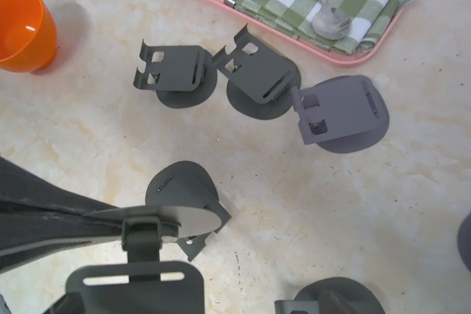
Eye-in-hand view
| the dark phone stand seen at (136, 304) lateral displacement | Left by 1.1 inches. |
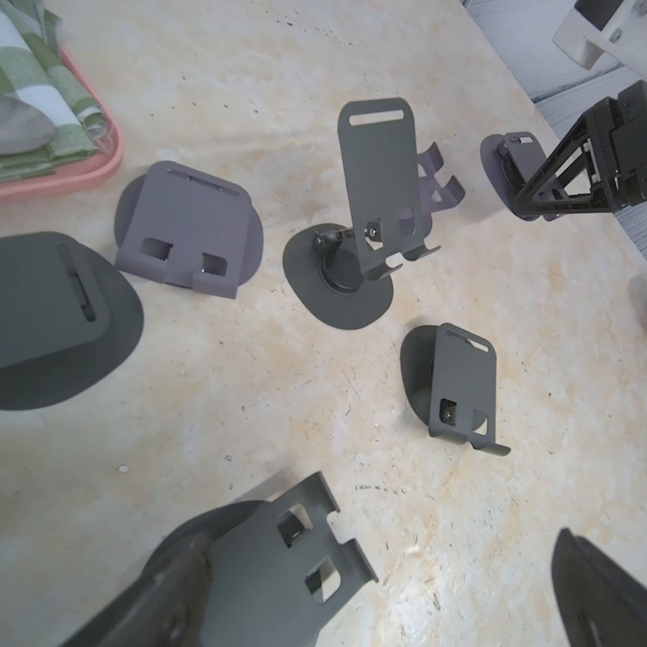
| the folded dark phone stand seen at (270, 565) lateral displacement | Left by 1.8 inches. |
